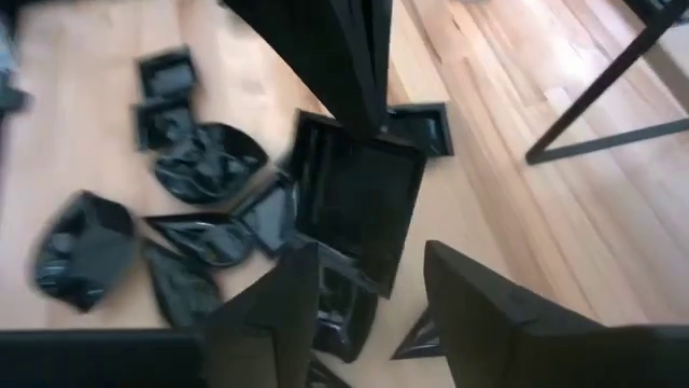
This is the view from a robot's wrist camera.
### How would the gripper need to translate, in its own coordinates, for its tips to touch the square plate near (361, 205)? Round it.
Left by 0 cm; up by 0 cm; forward by 3 cm

